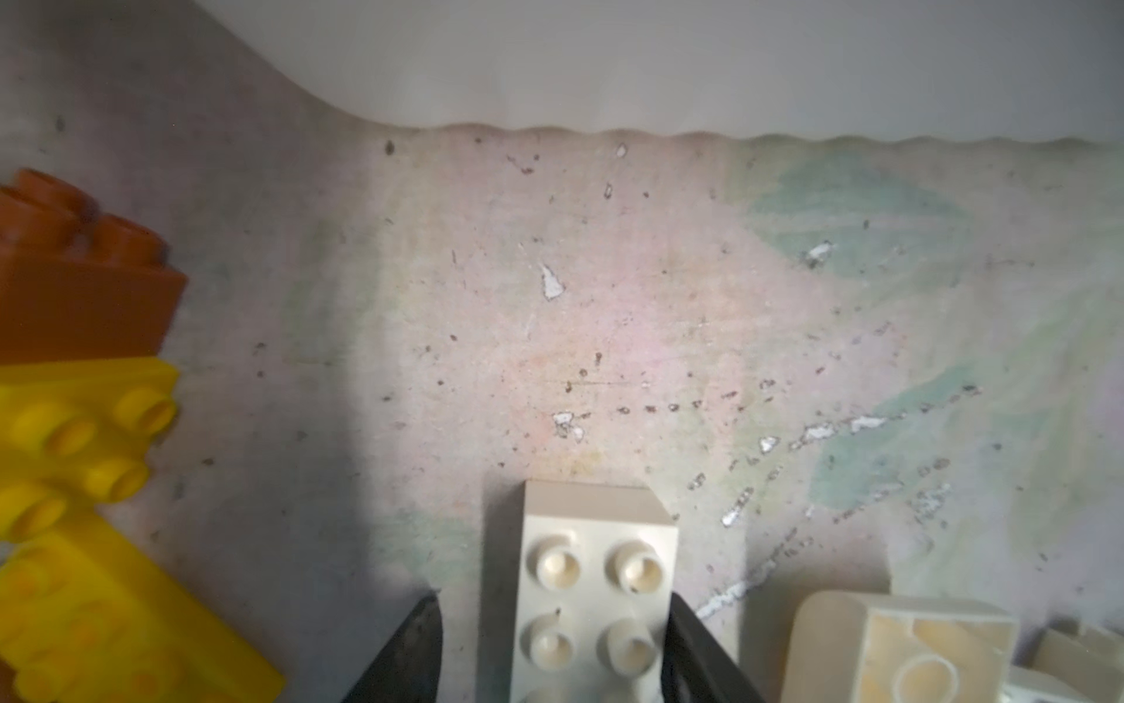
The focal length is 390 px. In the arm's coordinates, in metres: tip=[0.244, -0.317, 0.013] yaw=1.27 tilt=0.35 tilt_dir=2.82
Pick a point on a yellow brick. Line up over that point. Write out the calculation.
Yellow brick: pixel (84, 413)
Going straight down, the gripper lands at: (546, 606)
Offset right in the picture ≈ -0.084 m
Offset up in the picture ≈ 0.047 m
Picture right, in the arm's axes = (cos(yaw), sin(yaw)) = (cos(1.27), sin(1.27)) = (0.296, 0.955)
Picture up, in the arm's axes = (-sin(yaw), cos(yaw)) = (-0.955, 0.296)
Move = offset right × picture right + offset up × picture up = -0.084 × (0.296, 0.955) + 0.047 × (-0.955, 0.296) = (-0.070, -0.066) m
Goal = tip + move = (0.244, -0.317) + (-0.070, -0.066) = (0.174, -0.383) m
Distance to move = √((-0.070)² + (-0.066)²) = 0.096 m
Lined up before moving (within 0.02 m)? 0.096 ≥ 0.02, so no
